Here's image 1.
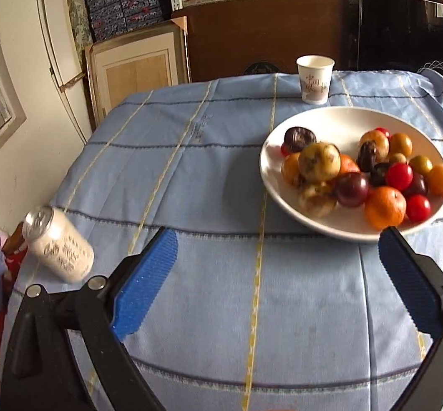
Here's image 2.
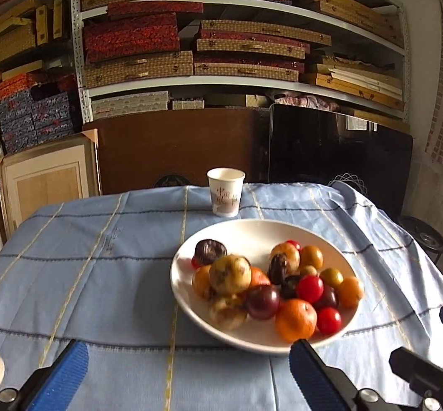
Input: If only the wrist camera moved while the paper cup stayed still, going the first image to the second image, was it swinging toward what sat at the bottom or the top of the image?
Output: The top.
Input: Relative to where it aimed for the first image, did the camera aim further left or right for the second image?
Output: Right.
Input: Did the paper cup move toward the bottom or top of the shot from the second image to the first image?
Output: Top.
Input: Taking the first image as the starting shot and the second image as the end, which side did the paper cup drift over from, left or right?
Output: Right.
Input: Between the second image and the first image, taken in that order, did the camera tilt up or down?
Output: Down.
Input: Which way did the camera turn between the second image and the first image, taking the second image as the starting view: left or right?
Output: Left.
